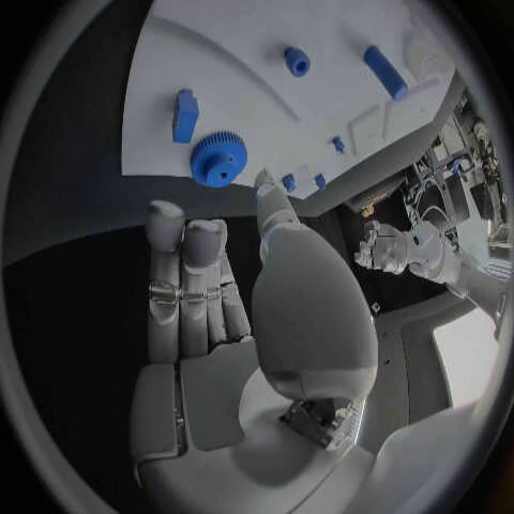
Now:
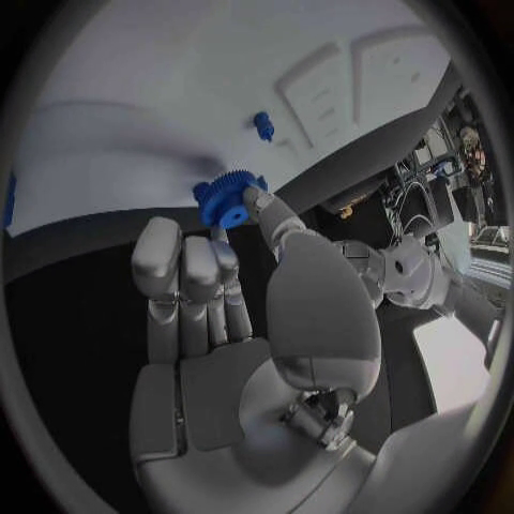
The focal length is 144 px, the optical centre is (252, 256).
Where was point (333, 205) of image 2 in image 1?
[355, 203]
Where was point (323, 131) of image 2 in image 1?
[363, 147]
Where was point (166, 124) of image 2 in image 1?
[296, 136]
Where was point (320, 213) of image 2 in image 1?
[343, 211]
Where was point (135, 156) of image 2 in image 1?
[270, 148]
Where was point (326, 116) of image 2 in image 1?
[366, 139]
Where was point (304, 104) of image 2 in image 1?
[357, 135]
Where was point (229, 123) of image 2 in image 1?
[320, 142]
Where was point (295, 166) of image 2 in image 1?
[340, 169]
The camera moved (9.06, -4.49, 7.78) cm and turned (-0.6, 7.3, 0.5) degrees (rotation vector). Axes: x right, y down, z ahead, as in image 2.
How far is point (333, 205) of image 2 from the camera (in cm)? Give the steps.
In image 1: (355, 203)
Lens distortion: too large to triangulate
Estimated depth: about 118.0 cm
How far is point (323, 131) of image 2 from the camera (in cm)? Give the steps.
In image 1: (363, 147)
Lens distortion: too large to triangulate
Estimated depth: about 13.1 cm
